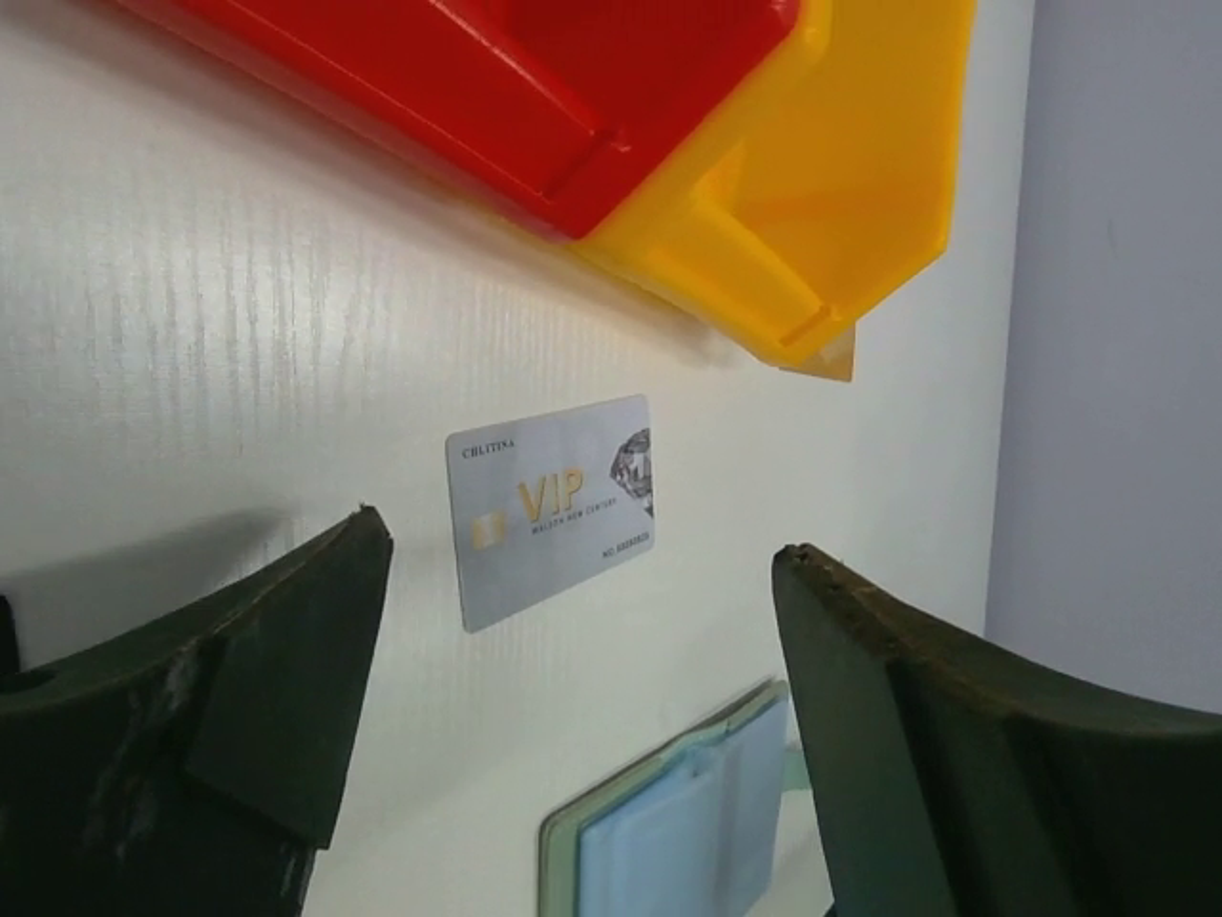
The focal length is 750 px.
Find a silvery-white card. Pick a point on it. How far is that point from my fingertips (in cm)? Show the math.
Where the fingertips would meet: at (583, 562), depth ≈ 14.9 cm
Silvery-white card: at (554, 488), depth ≈ 21.8 cm
Ahead = object depth − fingertip depth = 21.8 − 14.9 = 6.9 cm
Right of the fingertips ≈ -1.1 cm
Down from the fingertips ≈ -1.3 cm
Total distance = √(ahead² + right² + down²) = √(6.9² + (-1.1)² + (-1.3)²) = 7.1 cm
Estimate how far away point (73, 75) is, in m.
0.12
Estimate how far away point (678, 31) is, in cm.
14.6
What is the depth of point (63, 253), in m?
0.12
